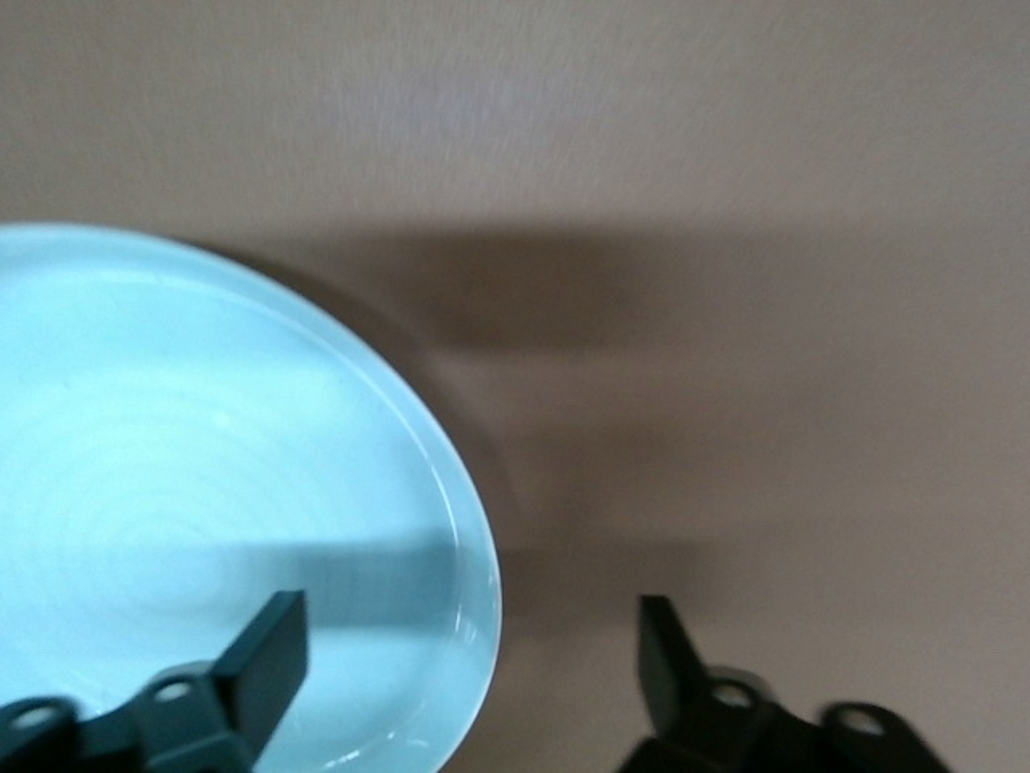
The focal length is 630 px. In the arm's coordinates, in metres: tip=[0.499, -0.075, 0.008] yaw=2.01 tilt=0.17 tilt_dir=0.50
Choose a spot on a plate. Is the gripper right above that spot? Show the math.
Plate: pixel (213, 450)
Spot straight below the gripper: (479, 600)
Offset right in the picture ≈ -0.068 m
Offset up in the picture ≈ 0.044 m
Picture right, in the arm's axes = (cos(yaw), sin(yaw)) = (cos(2.01), sin(2.01)) = (-0.425, 0.905)
Picture up, in the arm's axes = (-sin(yaw), cos(yaw)) = (-0.905, -0.425)
Move = offset right × picture right + offset up × picture up = -0.068 × (-0.425, 0.905) + 0.044 × (-0.905, -0.425) = (-0.011, -0.080) m
Target = tip + move = (0.499, -0.075) + (-0.011, -0.080) = (0.488, -0.155) m
Distance to move = √((-0.011)² + (-0.080)²) = 0.081 m
Lined up (within 0.02 m)? 0.081 ≥ 0.02, so no
